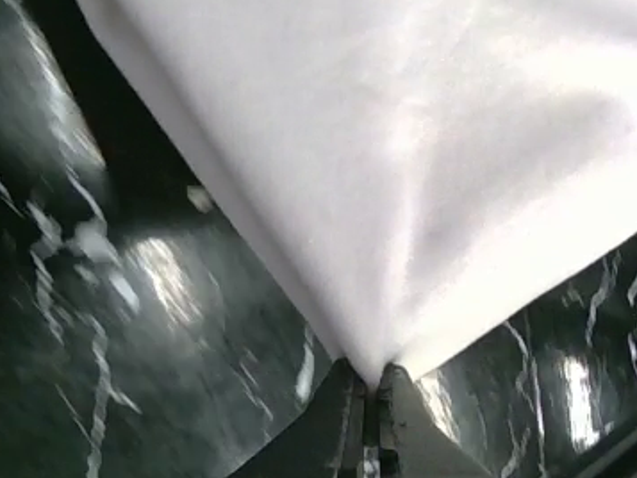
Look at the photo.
1. Say the depth of point (x=104, y=164). Use centimetres.
~18.5 cm.
2. Estimate how far from the lens point (x=91, y=428) is. Use centimetres.
~20.2 cm.
3. Of point (x=432, y=402) and point (x=115, y=305), which one is farther from the camera?
Point (x=432, y=402).
4. is point (x=545, y=152) closer than 34 cm to the camera
Yes or no?
Yes.
5. How far apart, point to point, are point (x=91, y=428) and point (x=170, y=455) (centimetres)?
~2.7 cm.
6. Report the depth value at point (x=170, y=455). Use centimetres.
~21.7 cm.
7. What's the z-distance of point (x=357, y=329) from the camera (centimetres)?
~13.7 cm.
